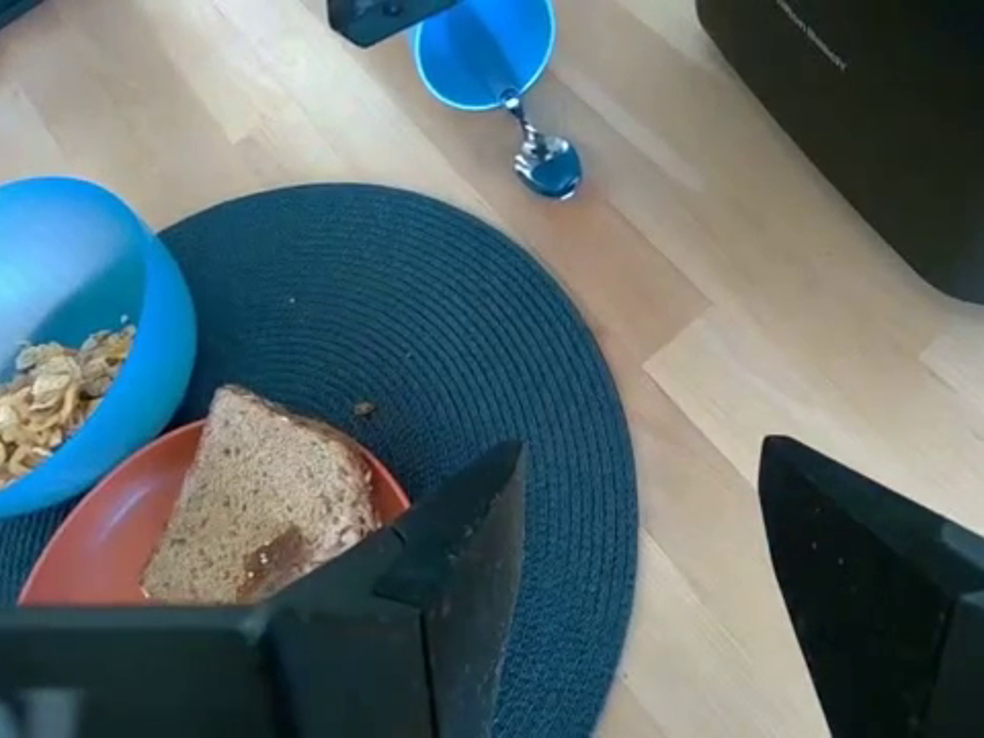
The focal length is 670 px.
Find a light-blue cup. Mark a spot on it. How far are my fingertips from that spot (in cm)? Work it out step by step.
Where the fingertips would meet: at (634, 479), depth ≈ 10.9 cm
Light-blue cup: at (482, 48), depth ≈ 37.2 cm
Ahead = object depth − fingertip depth = 37.2 − 10.9 = 26.3 cm
Right of the fingertips ≈ -5.9 cm
Down from the fingertips ≈ -19.7 cm
Straight-line distance = √(ahead² + right² + down²) = √(26.3² + (-5.9)² + (-19.7)²) = 33.4 cm
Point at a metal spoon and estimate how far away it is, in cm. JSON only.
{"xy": [546, 162], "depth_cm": 35.0}
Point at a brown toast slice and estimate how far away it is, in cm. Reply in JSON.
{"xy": [273, 513], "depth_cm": 28.8}
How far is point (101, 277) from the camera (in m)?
0.38
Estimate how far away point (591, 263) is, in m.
0.34
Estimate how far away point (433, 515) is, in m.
0.08
